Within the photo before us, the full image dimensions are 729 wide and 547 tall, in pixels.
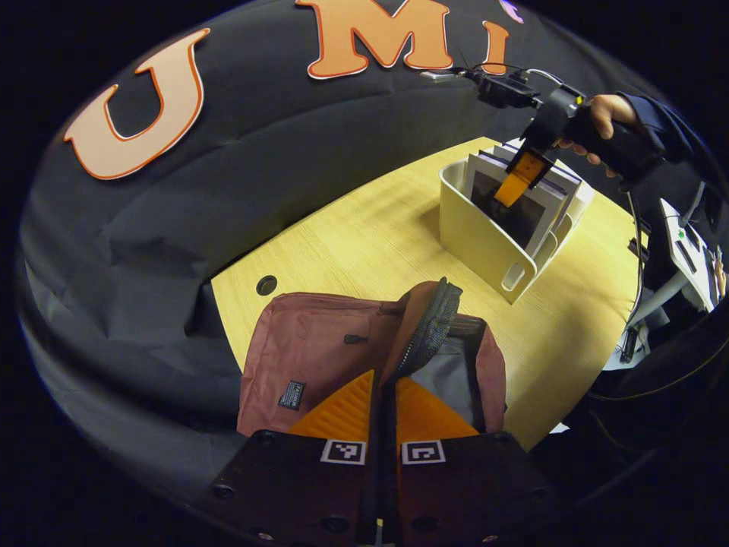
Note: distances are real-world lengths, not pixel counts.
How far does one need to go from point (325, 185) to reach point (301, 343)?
1.410 ft

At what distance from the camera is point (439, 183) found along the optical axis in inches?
25.54

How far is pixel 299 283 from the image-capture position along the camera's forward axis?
52.8 centimetres

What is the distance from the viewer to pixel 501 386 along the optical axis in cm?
28.4

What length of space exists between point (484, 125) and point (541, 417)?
997 millimetres

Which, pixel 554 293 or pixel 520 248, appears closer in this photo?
pixel 520 248

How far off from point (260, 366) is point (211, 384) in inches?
10.32

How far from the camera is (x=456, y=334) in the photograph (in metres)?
0.35

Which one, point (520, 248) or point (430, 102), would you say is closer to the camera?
point (520, 248)

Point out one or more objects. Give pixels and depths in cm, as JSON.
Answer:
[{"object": "cream bookshelf", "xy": [481, 239], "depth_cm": 39.1}, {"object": "wooden table", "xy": [363, 243], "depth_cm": 56.6}, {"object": "maroon schoolbag", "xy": [302, 349], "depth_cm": 34.4}]

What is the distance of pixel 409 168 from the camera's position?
2.325 ft

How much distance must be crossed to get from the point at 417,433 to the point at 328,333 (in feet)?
0.96

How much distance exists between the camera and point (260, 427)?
0.833 ft

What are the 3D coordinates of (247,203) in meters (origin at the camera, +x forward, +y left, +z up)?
(0.472, 0.257, 0.176)

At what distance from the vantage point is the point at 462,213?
0.39 metres

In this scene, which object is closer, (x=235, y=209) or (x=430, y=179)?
(x=235, y=209)

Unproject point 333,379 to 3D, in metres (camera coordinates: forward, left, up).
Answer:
(0.318, 0.046, -0.173)

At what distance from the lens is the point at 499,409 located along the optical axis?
0.858 ft
